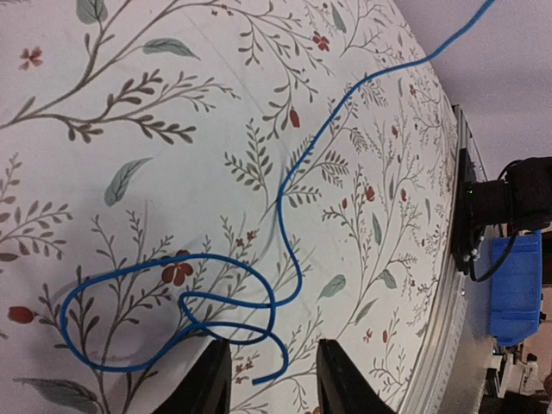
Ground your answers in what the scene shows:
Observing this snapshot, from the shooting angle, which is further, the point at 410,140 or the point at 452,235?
the point at 452,235

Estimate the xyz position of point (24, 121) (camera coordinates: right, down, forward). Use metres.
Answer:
(-0.088, -0.029, 0.075)

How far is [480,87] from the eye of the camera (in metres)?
0.410

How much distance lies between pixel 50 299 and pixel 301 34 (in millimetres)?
202

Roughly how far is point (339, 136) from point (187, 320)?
0.142 meters

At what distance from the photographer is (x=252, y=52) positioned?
0.482 feet

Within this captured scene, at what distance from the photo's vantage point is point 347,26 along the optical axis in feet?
0.724

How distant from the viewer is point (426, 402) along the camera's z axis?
243 millimetres

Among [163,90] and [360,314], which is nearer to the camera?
[163,90]

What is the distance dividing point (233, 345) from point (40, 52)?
0.147 m

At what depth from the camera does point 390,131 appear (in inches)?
9.28

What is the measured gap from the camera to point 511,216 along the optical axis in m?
0.286

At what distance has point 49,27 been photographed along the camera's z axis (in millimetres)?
80

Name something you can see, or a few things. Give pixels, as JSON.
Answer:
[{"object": "blue cable", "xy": [280, 208]}]

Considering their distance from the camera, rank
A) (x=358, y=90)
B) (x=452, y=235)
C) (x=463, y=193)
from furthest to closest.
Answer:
(x=463, y=193) > (x=452, y=235) > (x=358, y=90)

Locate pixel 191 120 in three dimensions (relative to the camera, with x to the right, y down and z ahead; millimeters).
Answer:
(-35, -35, 120)

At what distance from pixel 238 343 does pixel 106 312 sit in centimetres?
5.9

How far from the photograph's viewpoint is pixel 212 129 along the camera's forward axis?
0.126m
